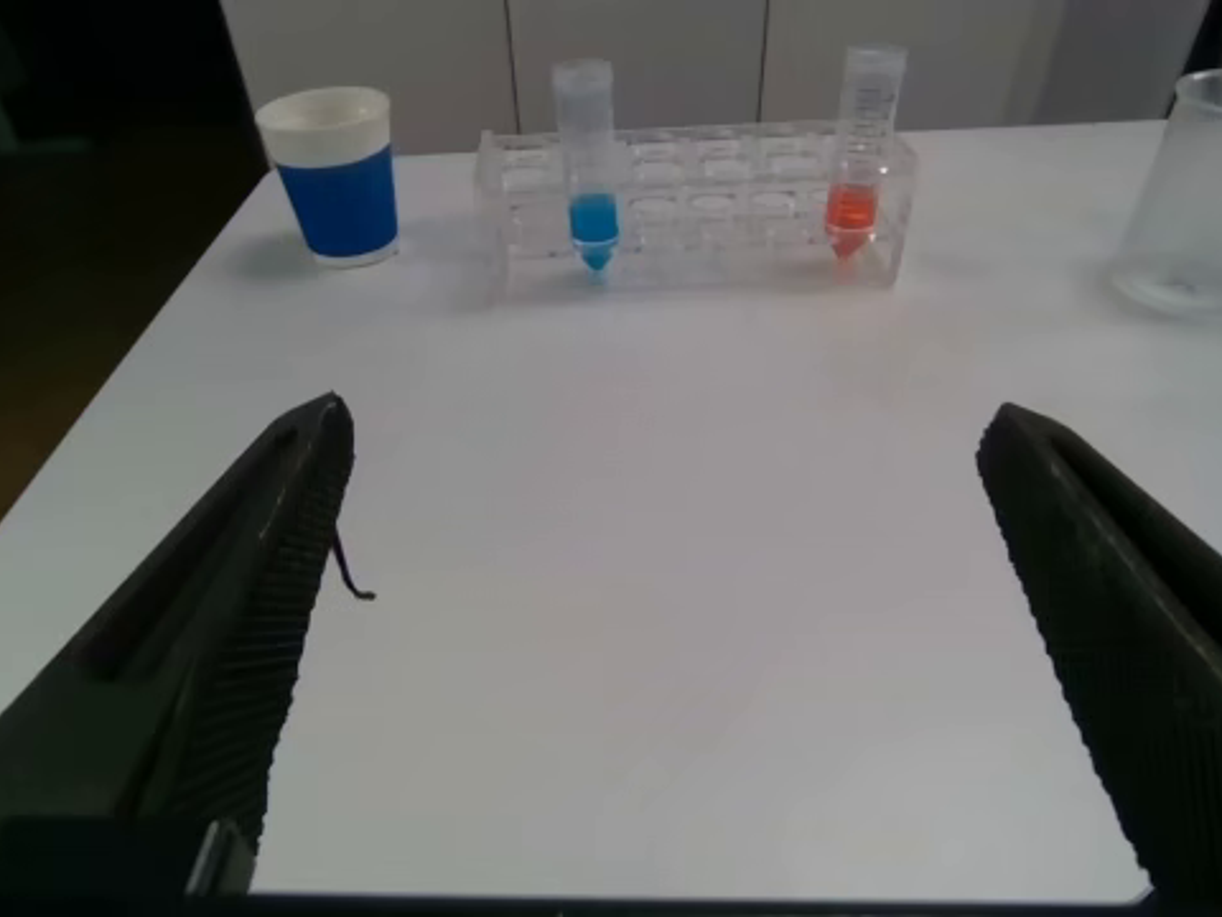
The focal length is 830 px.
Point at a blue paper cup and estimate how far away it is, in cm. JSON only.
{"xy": [324, 126], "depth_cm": 45.8}
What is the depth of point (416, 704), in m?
0.283
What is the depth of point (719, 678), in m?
0.286
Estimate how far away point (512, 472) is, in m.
0.369
